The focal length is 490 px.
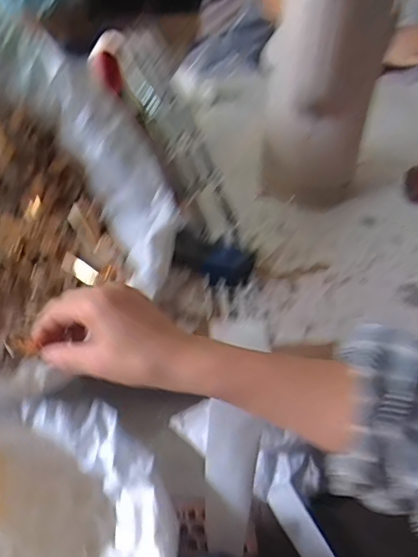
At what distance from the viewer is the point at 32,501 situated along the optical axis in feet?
1.769

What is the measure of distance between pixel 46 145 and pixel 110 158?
0.157 metres

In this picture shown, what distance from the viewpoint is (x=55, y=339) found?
353mm

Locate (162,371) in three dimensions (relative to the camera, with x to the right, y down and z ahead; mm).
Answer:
(-31, 62, 316)

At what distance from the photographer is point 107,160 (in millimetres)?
509

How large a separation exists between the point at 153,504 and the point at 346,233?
463mm

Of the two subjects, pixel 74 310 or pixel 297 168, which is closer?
pixel 74 310

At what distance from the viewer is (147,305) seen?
35.3 cm

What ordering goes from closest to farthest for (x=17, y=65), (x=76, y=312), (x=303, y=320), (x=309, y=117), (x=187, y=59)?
(x=76, y=312)
(x=17, y=65)
(x=303, y=320)
(x=309, y=117)
(x=187, y=59)

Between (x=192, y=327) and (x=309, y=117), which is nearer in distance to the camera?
(x=192, y=327)

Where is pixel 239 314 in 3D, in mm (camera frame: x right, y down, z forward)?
(30, 44, 553)

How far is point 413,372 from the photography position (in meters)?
0.301

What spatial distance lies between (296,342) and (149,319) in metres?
0.226

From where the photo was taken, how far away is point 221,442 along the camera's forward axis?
51.0cm

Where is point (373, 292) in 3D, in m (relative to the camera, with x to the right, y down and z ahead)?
(0.180, 0.024, 0.605)

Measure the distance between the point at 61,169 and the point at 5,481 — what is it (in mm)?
379

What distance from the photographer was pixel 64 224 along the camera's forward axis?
1.769 feet

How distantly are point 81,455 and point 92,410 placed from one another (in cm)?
6.4

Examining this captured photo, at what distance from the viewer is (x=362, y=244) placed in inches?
28.51

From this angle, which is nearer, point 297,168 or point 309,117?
point 309,117

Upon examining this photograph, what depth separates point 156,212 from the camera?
534 millimetres

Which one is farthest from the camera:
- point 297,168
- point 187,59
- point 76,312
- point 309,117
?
point 187,59

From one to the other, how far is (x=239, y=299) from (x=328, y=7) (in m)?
0.323
